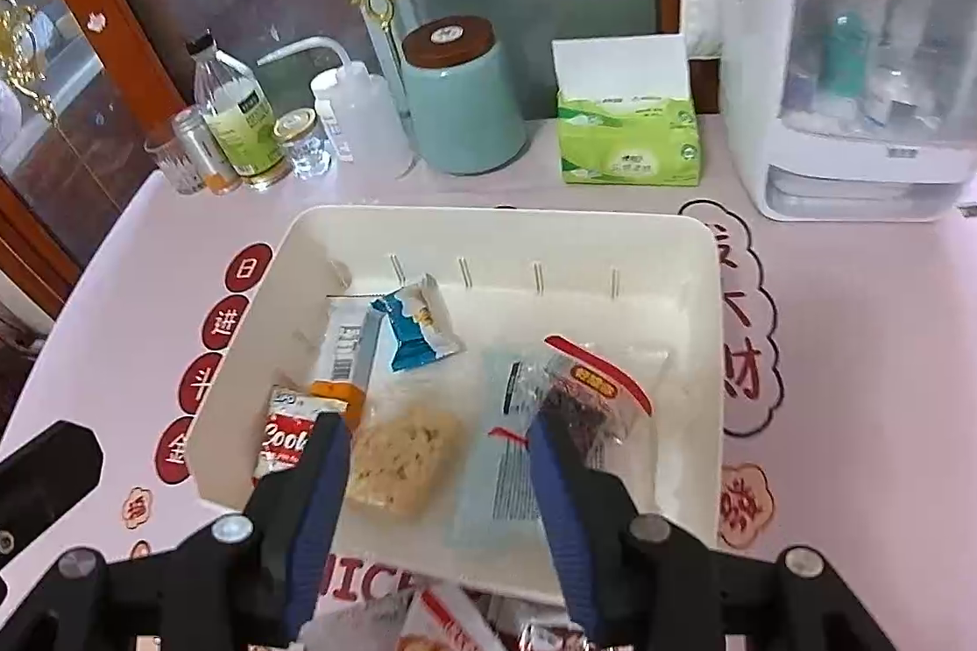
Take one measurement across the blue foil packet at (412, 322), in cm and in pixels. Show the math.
True size: about 6.3 cm
Edges: (397, 289), (430, 363)
Size in pixels = sqrt((430 - 397)^2 + (363 - 289)^2) = 81 px
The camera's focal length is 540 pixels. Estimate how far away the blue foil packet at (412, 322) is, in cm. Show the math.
Distance from the camera = focal length * true size / size in pixels = 540 * 6.3 / 81 = 42.0 cm
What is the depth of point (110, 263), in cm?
60.2
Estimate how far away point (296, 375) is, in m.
0.41
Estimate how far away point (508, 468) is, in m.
0.30
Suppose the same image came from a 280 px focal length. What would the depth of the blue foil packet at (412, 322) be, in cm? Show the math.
Distance from the camera = focal length * true size / size in pixels = 280 * 6.3 / 81 = 21.8 cm
